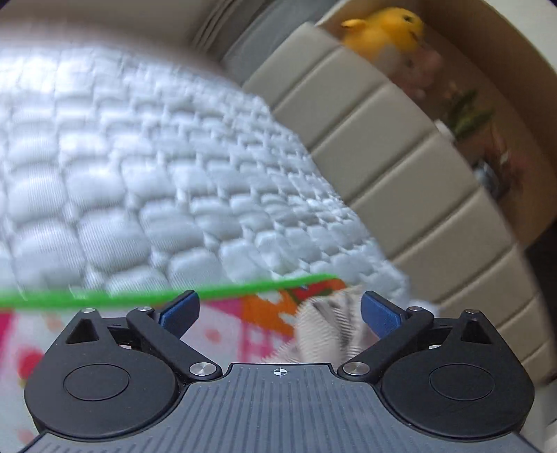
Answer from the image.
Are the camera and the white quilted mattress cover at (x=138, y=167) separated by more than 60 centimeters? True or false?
False.

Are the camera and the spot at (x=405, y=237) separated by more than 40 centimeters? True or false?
True.

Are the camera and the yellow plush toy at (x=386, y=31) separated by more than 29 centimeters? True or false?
True.

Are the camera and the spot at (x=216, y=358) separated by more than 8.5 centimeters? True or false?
True.

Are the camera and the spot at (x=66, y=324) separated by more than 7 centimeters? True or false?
True.

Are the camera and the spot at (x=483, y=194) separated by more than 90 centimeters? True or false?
False.

